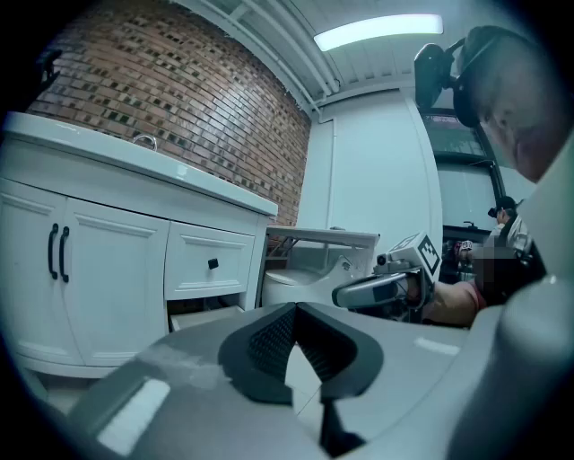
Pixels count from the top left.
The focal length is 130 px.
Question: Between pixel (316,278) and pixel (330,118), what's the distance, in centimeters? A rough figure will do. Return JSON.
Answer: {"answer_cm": 199}

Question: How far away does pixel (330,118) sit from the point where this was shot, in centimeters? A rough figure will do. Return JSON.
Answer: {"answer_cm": 148}

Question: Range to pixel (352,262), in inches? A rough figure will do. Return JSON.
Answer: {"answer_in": 29}

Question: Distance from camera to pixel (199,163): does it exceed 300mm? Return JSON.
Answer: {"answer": true}

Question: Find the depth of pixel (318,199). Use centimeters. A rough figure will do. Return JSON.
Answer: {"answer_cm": 140}

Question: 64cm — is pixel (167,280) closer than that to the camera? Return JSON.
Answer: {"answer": true}

